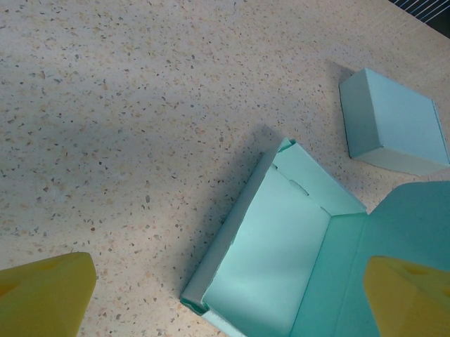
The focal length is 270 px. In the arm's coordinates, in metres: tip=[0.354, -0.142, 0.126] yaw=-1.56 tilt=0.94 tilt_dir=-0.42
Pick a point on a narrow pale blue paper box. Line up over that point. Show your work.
Narrow pale blue paper box: at (392, 126)
Spot straight below the gripper: (145, 268)
Error right in the image ≈ 0.257 m
Error up in the image ≈ 0.158 m
Image right, in the arm's axes = (cos(yaw), sin(yaw)) = (cos(-1.56), sin(-1.56)) = (0.011, -1.000)
Image up, in the arm's axes = (-sin(yaw), cos(yaw)) = (1.000, 0.011)
Move = error right * image right + error up * image up = 0.257 * (0.011, -1.000) + 0.158 * (1.000, 0.011) = (0.161, -0.255) m
New position = tip + move = (0.354, -0.142) + (0.161, -0.255) = (0.515, -0.397) m
Distance to move = sqrt(0.161^2 + (-0.255)^2) = 0.302 m
Lined up before the move (within 0.02 m)? 0.302 >= 0.02, so no
